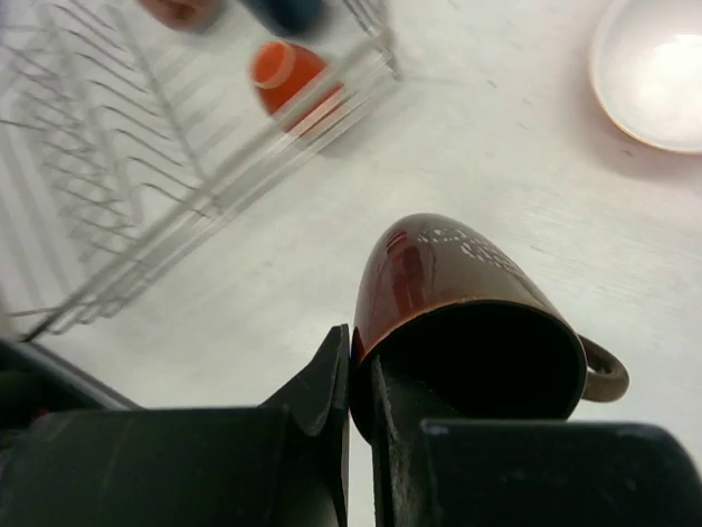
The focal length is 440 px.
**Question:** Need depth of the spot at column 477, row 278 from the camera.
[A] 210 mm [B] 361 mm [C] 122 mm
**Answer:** C

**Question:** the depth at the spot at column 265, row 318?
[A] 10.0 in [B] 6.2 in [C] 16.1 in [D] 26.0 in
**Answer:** C

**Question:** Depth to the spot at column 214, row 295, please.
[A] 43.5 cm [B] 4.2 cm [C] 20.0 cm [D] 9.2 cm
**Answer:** A

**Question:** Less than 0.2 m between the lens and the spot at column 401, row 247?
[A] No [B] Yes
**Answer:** B

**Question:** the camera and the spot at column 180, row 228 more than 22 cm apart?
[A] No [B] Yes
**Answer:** B

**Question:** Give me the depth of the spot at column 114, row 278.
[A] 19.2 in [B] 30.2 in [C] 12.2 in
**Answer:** A

